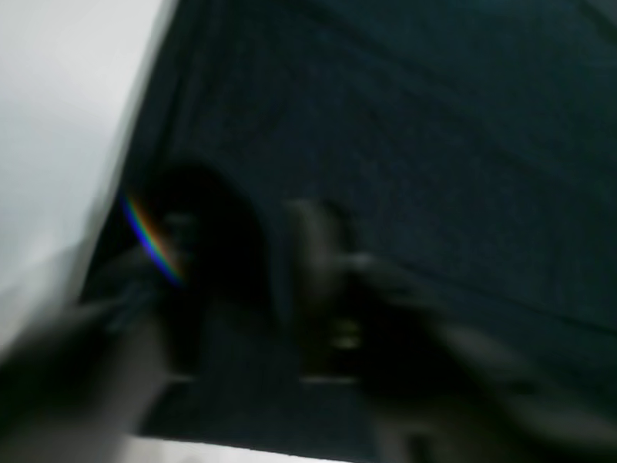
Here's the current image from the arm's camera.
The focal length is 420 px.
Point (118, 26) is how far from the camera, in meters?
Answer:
~0.153 m.
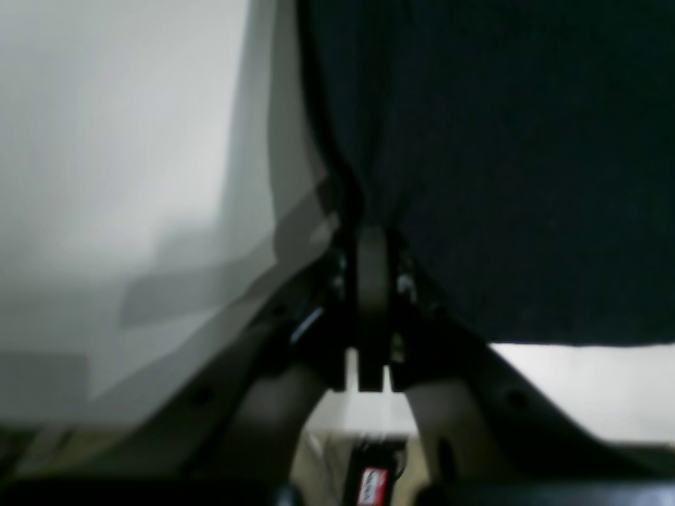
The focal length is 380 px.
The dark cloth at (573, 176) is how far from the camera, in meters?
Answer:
~0.142 m.
